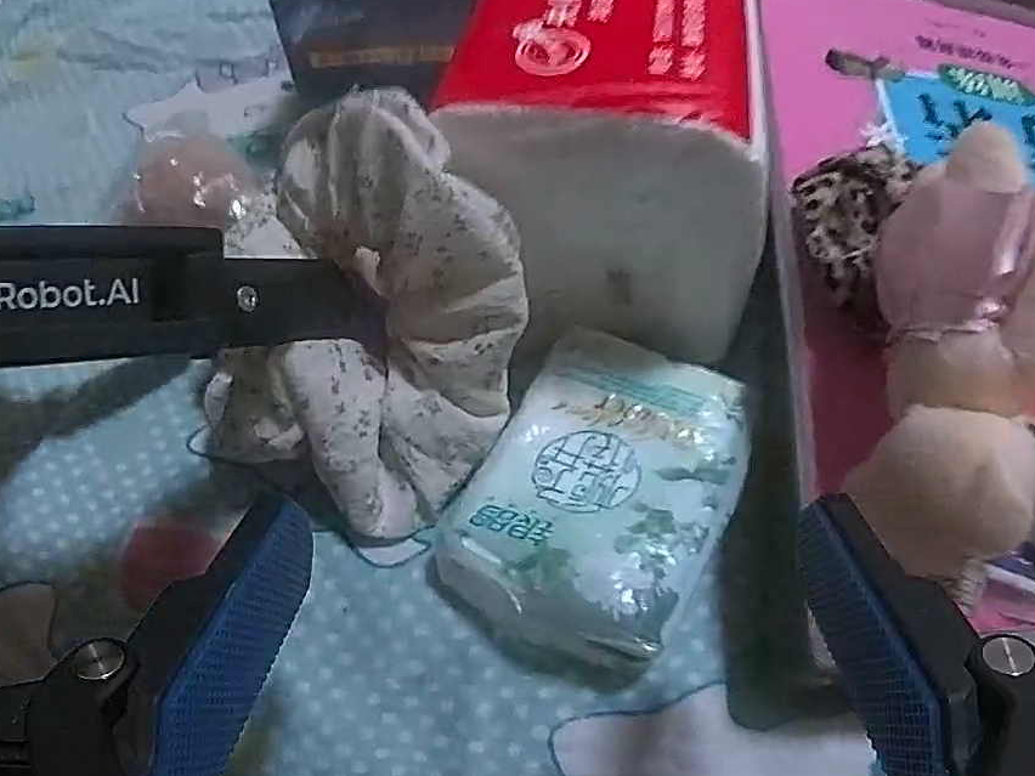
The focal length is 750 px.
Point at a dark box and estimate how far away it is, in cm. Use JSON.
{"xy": [382, 7], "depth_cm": 22.8}
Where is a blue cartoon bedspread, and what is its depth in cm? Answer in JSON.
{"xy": [454, 712], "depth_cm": 15.7}
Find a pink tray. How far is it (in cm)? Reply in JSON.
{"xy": [831, 323], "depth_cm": 20.5}
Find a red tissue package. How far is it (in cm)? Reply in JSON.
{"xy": [625, 7], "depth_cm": 17.1}
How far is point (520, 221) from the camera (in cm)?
17.1
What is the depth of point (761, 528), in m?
0.181
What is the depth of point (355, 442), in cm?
16.7
